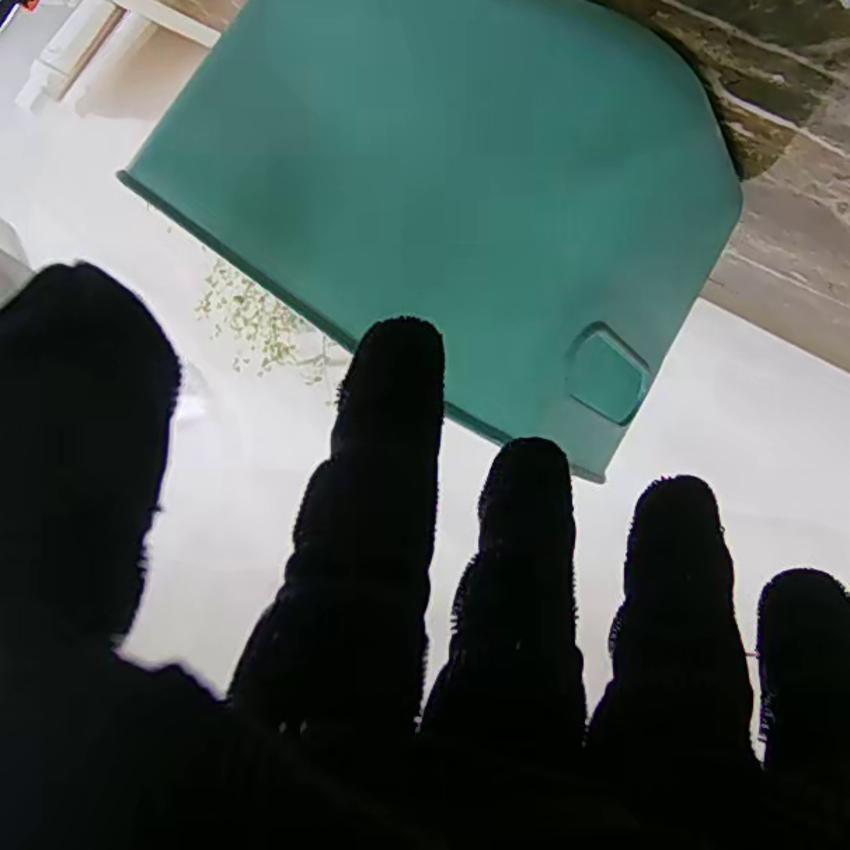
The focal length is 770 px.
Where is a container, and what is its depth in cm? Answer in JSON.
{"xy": [448, 178], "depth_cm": 25.6}
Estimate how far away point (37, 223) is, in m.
0.927
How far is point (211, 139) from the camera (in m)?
0.311
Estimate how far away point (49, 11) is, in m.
1.016
